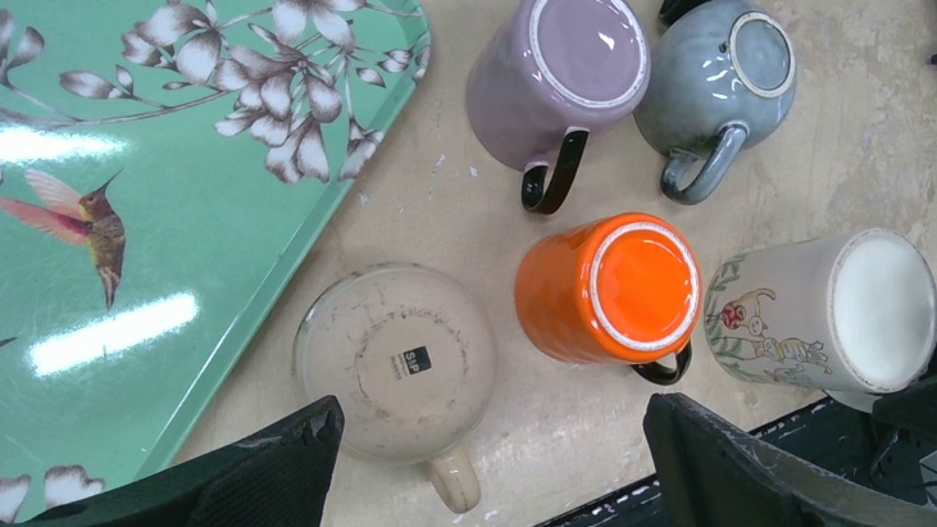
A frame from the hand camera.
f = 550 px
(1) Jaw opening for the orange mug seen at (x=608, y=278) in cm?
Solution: Probably around 11.0 cm.
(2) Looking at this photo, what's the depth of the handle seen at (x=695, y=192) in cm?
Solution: Maybe 35.8 cm.
